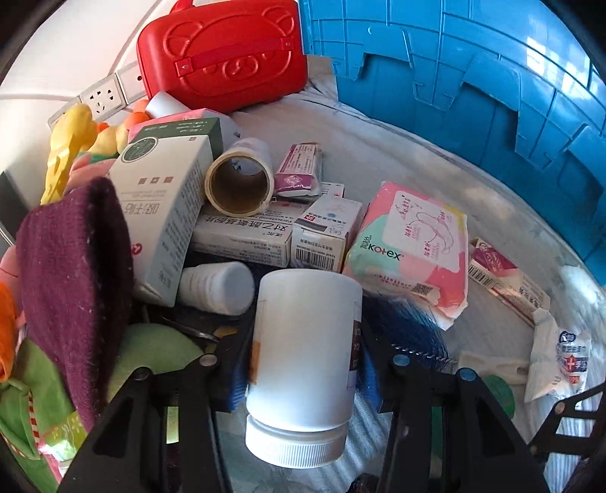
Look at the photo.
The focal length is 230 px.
further back: the smaller white bottle at pixel (216, 283) or the cardboard tape roll at pixel (239, 180): The cardboard tape roll.
camera depth of the pink Kotex pack at pixel (411, 247): 4.4 inches.
distance camera to the white pill bottle at pixel (303, 353): 2.9 inches.
the table at pixel (398, 159) distance to camera: 9.0 inches.
sensor-to-spot at (296, 109) distance: 13.1 inches.
the spot at (172, 226) vs the spot at (168, 390) nearer: The spot at (168, 390).
front-most of the spot at (167, 132), the spot at (344, 111): The spot at (167, 132).
distance camera to the spot at (234, 208): 5.8 inches.
